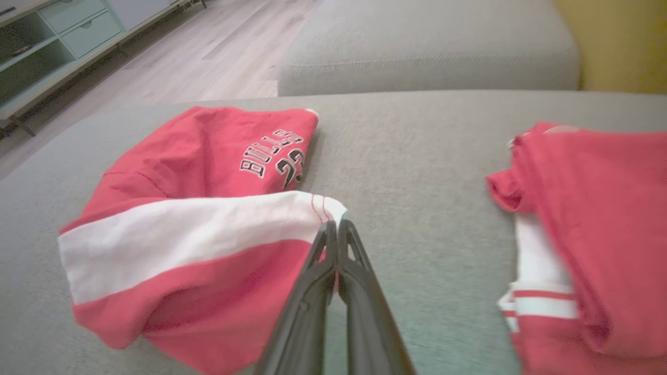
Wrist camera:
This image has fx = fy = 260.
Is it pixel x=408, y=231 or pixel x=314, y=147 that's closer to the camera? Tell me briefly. Pixel x=408, y=231 is in front.
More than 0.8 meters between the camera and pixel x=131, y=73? Yes.
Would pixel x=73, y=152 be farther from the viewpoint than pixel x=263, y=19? No.
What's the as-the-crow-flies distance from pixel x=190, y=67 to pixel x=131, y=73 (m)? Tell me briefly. The distance is about 0.520 meters.
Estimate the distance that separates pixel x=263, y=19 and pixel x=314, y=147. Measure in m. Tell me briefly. roughly 2.130 meters
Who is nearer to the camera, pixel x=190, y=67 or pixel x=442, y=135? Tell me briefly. Pixel x=442, y=135 is nearer.
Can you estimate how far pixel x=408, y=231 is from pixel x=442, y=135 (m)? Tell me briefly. It's about 0.114 meters.
